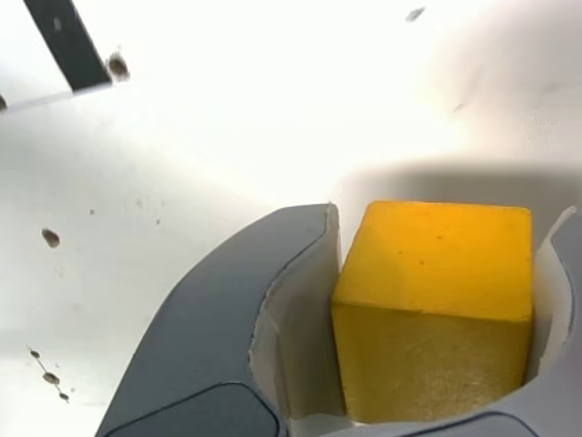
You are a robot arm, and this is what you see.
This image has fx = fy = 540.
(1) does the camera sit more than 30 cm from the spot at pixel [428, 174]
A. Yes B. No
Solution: B.
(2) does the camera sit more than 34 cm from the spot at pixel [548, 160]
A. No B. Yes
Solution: A.
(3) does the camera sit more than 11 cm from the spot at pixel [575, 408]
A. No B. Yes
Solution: A.
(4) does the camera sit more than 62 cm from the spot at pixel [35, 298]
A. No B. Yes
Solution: A.
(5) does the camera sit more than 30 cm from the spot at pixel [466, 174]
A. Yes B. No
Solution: B.
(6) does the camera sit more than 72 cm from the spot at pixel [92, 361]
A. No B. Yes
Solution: A.
